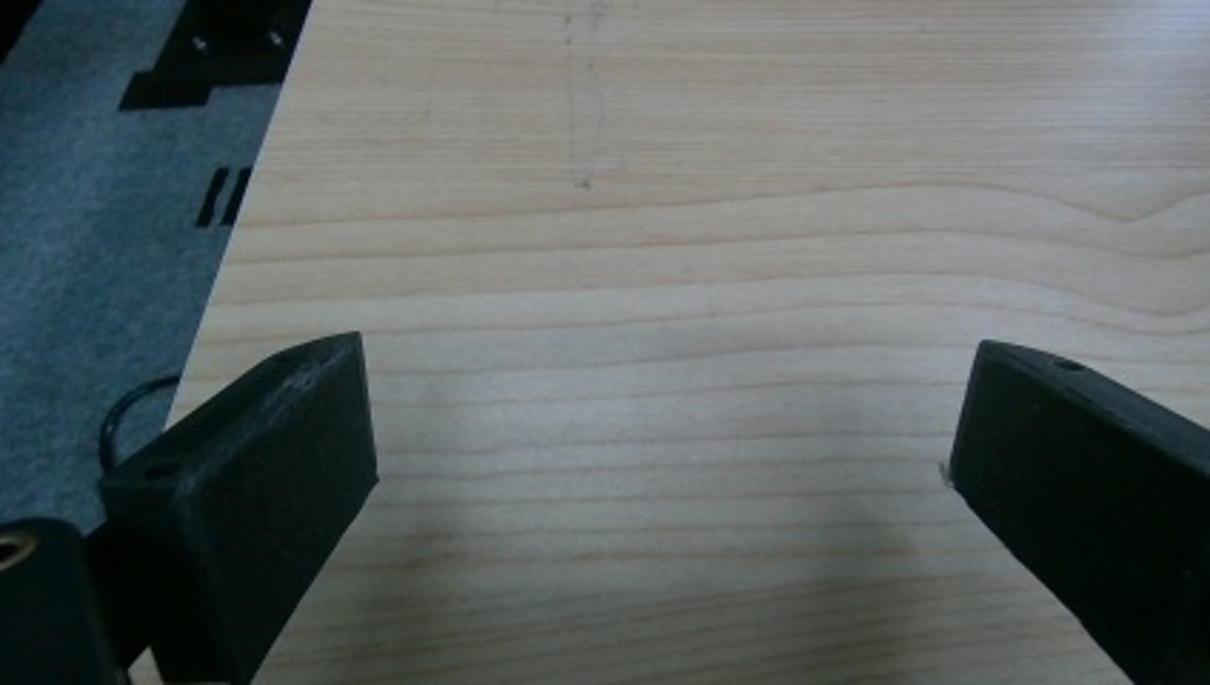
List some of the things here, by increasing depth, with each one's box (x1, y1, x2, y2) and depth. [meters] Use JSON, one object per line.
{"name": "black metal bracket", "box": [0, 334, 377, 682], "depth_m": 0.070}
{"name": "black metal bracket", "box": [950, 342, 1210, 682], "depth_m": 0.082}

